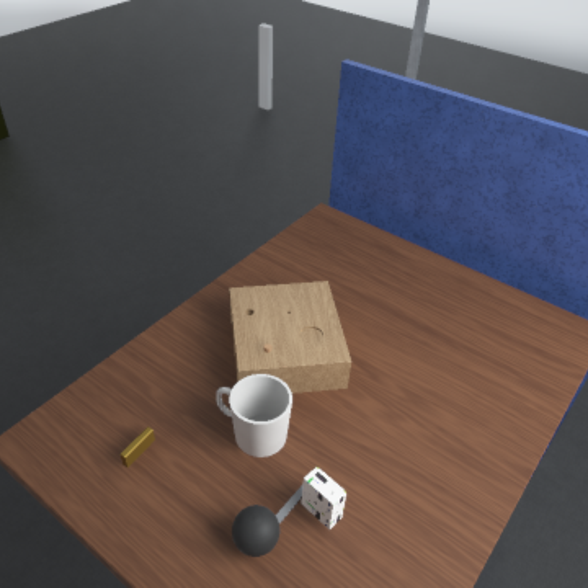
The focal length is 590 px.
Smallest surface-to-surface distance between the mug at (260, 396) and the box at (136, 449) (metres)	0.109
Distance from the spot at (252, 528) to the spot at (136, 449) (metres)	0.241
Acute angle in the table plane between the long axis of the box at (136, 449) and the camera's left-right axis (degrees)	57
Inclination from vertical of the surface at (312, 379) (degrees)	0
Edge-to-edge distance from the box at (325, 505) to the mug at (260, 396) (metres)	0.085
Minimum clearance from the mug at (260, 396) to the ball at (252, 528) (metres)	0.102
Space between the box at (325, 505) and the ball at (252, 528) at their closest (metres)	0.055
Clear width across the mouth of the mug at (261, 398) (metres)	0.088
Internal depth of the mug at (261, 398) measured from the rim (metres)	0.094
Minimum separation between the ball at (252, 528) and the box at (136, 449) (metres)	0.200
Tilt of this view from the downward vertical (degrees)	48
